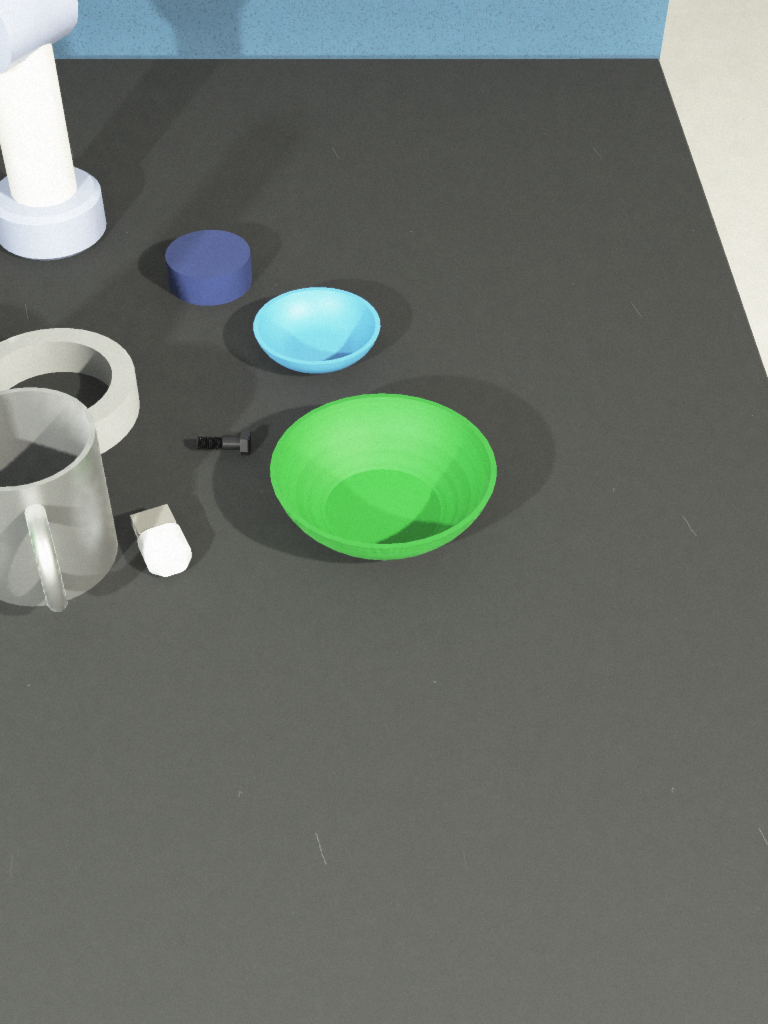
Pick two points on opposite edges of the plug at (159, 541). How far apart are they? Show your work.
Physical size ≈ 2.4 cm
Edges: (140, 550), (181, 531)
Size in the image = √((181 - 140)² + (550 - 531)²) = 45 px
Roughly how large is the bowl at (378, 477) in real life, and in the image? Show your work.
Physical size ≈ 12.1 cm
Edges: (271, 477), (495, 477)
Size in the image = 495 - 271 = 224 px
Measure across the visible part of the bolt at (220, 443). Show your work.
Physical size ≈ 3.2 cm
Edges: (197, 443), (250, 443)
Size in the image = 250 - 197 = 53 px
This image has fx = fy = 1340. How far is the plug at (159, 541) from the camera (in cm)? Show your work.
Depth = focal length × physical size / size in the image = 1340 × 2.4 / 45 = 71.5 cm
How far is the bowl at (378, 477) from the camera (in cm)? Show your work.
Depth = focal length × physical size / size in the image = 1340 × 12.1 / 224 = 72.4 cm
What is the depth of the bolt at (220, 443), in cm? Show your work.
Depth = focal length × physical size / size in the image = 1340 × 3.2 / 53 = 80.9 cm
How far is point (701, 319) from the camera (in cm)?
88.6
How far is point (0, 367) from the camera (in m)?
0.816
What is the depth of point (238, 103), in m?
1.088
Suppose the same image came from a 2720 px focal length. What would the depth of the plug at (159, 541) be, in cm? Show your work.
Depth = focal length × physical size / size in the image = 2720 × 2.4 / 45 = 145.1 cm
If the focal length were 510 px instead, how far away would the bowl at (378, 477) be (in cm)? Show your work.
Depth = focal length × physical size / size in the image = 510 × 12.1 / 224 = 27.5 cm
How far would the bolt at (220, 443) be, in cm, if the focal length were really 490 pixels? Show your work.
Depth = focal length × physical size / size in the image = 490 × 3.2 / 53 = 29.6 cm
